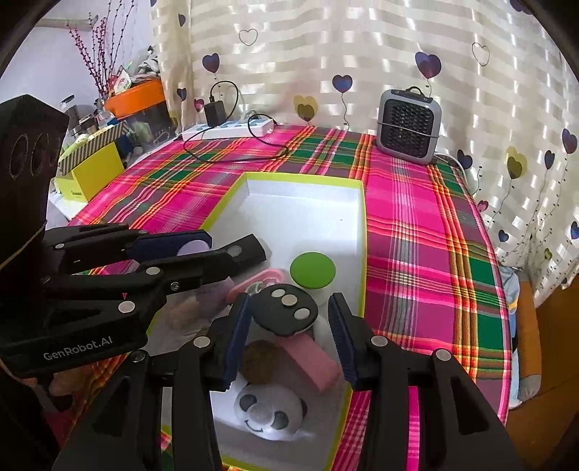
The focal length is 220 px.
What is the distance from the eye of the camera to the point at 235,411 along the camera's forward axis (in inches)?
4.42

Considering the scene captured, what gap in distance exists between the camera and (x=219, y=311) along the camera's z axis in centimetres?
16.6

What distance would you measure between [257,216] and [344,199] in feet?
0.353

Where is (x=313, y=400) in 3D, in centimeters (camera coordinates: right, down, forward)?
(1.7, 10.4, 12.0)

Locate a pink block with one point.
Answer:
(311, 362)

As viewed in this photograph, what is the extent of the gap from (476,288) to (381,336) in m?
0.178

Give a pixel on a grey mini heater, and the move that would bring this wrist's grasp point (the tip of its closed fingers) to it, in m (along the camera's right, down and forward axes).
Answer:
(409, 125), offset (0.213, -0.244, 0.182)

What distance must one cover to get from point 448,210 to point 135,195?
1.716 ft

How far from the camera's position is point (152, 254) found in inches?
4.87

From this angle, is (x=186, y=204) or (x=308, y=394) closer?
(x=308, y=394)

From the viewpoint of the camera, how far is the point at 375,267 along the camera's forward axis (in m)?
0.198

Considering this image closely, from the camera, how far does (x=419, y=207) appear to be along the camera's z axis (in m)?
0.259

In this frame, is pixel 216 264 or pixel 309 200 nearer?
pixel 216 264

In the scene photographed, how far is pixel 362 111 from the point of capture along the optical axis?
0.427m

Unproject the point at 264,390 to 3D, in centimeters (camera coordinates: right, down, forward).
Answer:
(-1.5, 9.4, 11.9)

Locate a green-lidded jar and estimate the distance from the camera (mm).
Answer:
(313,272), 161 mm

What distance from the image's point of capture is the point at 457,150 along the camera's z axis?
366 millimetres

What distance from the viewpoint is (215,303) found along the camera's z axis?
0.541ft

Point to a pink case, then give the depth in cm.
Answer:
(253, 283), 17.0 cm

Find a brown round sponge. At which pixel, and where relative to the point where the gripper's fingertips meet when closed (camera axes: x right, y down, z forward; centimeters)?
(259, 361), offset (-1.9, 3.7, -0.4)

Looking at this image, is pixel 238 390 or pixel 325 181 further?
pixel 325 181

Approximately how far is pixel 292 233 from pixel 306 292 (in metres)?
0.096

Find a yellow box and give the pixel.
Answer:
[92, 174]
